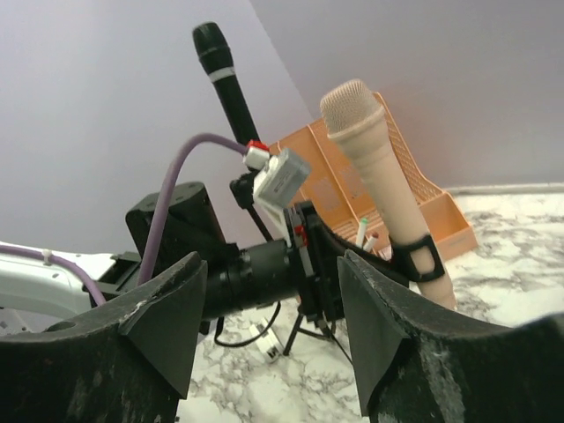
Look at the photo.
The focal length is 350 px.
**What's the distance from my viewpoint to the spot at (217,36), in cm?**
44.5 centimeters

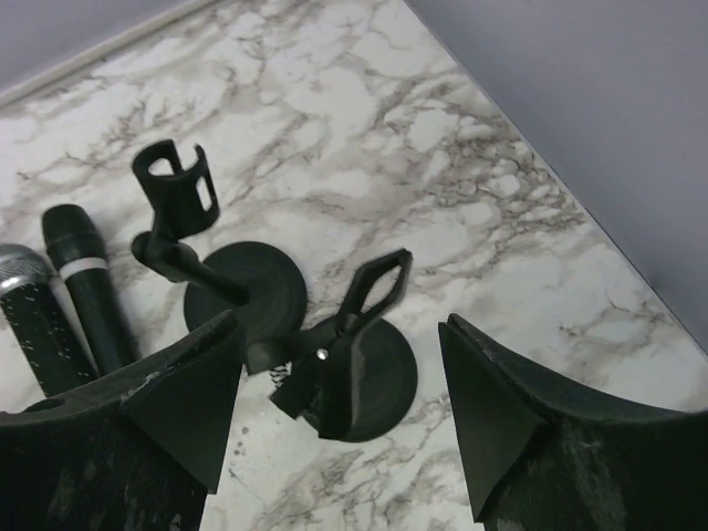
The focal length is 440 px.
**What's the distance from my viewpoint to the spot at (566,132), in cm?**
41.2 centimeters

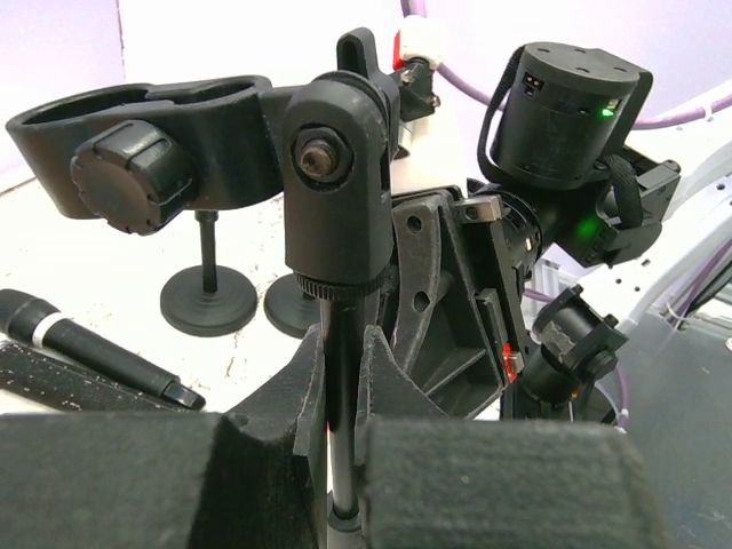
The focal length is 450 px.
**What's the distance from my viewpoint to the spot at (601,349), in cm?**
45.8 centimeters

